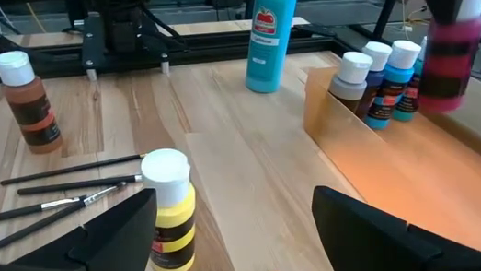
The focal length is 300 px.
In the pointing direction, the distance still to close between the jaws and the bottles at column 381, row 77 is 22.7 centimetres.
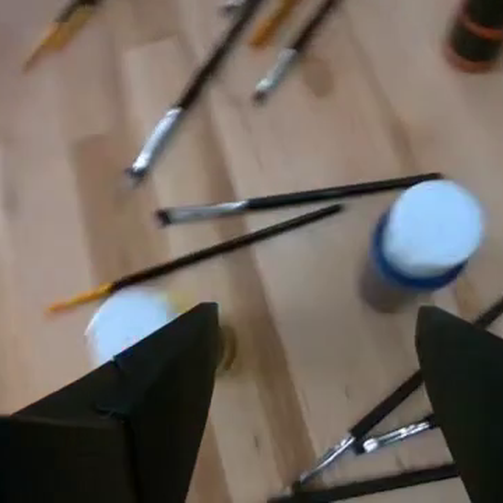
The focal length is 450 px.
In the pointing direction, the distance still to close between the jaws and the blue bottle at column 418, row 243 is 3.5 centimetres.
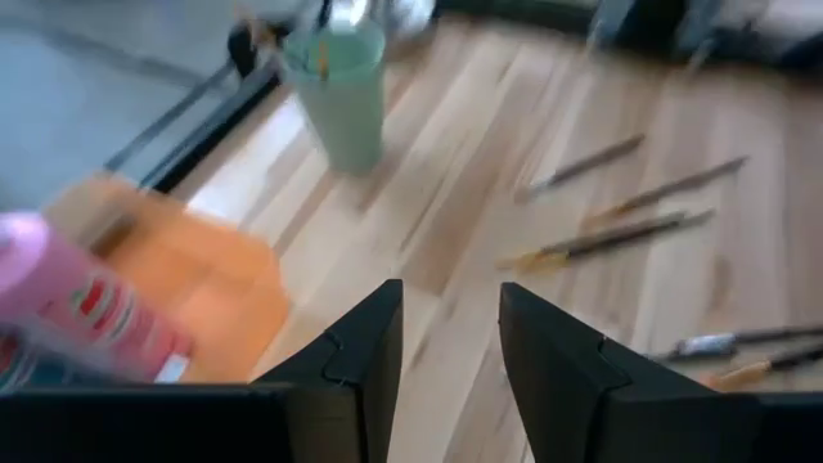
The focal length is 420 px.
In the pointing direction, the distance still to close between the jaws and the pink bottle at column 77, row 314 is 8.2 centimetres.
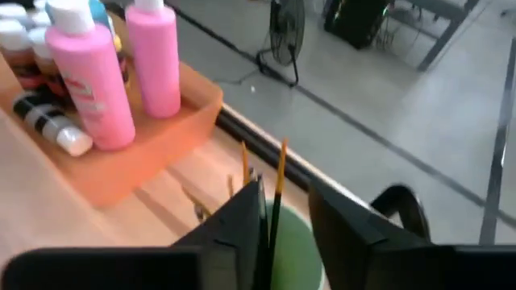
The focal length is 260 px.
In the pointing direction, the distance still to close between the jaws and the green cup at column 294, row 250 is 5.2 centimetres.
